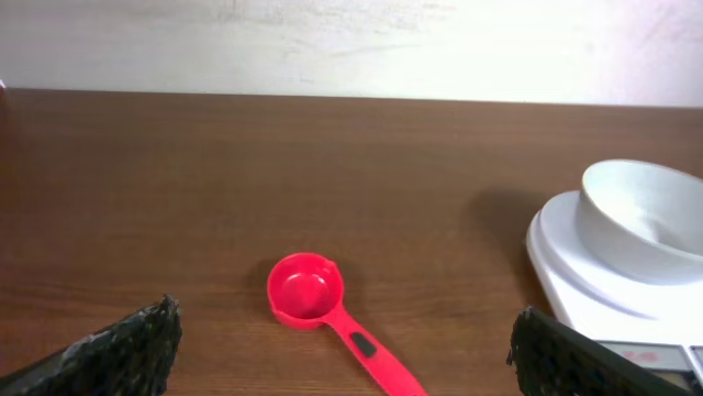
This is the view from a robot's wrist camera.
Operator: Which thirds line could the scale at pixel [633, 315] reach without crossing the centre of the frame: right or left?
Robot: Right.
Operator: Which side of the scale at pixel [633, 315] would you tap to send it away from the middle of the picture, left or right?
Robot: Left.
